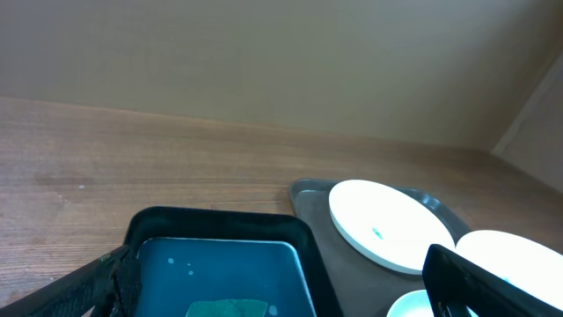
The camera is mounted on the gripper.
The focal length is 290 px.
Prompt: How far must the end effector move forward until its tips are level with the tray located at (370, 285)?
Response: Something like 15.8 centimeters.

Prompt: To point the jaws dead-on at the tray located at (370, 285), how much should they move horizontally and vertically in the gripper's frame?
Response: You'd move 10.2 centimeters right and 20.1 centimeters down.

